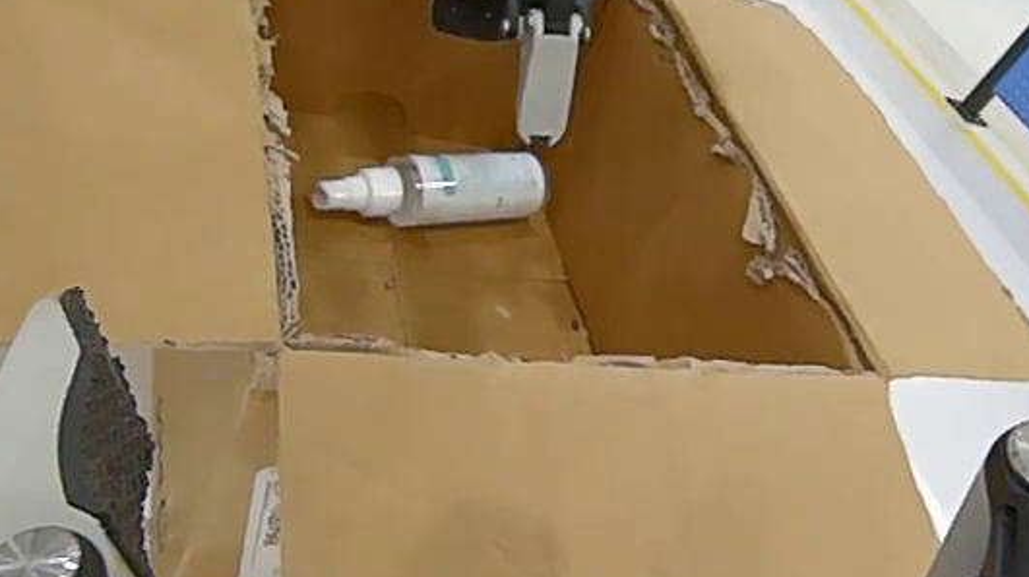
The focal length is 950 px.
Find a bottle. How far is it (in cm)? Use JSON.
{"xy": [417, 184], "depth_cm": 51.3}
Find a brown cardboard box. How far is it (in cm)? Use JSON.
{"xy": [590, 461], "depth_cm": 29.0}
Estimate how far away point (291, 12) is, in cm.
53.1
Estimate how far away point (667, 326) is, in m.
0.48
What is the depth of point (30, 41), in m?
0.29
